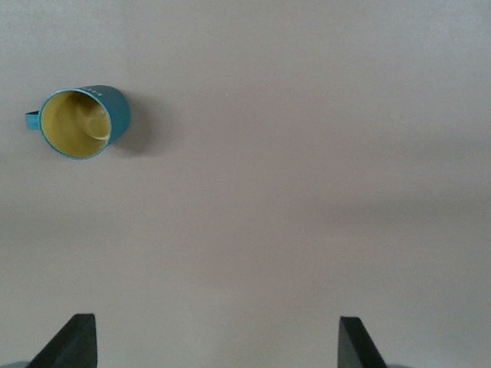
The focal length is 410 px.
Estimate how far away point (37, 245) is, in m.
0.61
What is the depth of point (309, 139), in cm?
57.1
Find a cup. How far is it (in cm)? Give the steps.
Position in the image: (79, 120)
Edges: (48, 144), (119, 91)
Apparent size = sqrt((119 - 48)**2 + (144 - 91)**2) = 89 px
Real size ~ 11.2 cm
Depth = focal length * real size / apparent size = 410 * 11.2 / 89 = 51.6 cm
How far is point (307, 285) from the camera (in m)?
0.64
